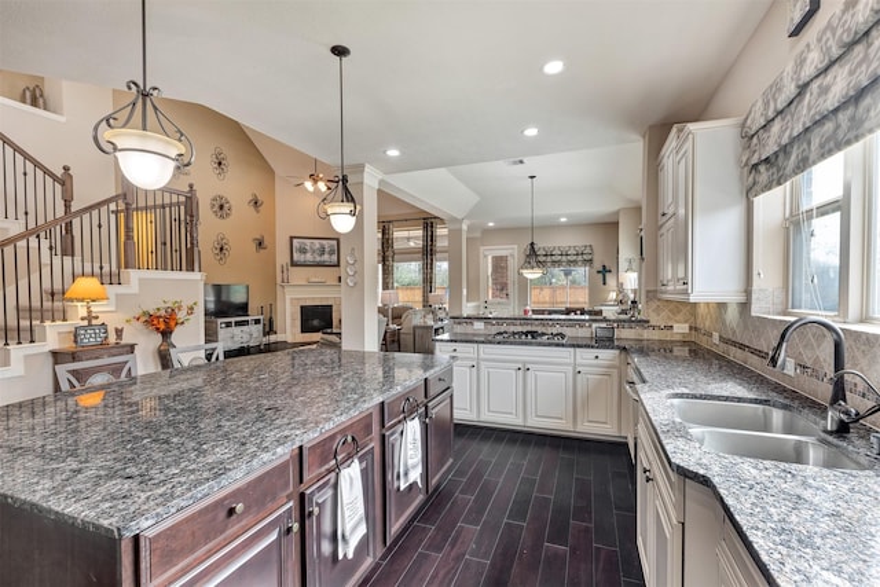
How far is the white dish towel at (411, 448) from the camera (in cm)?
205.7
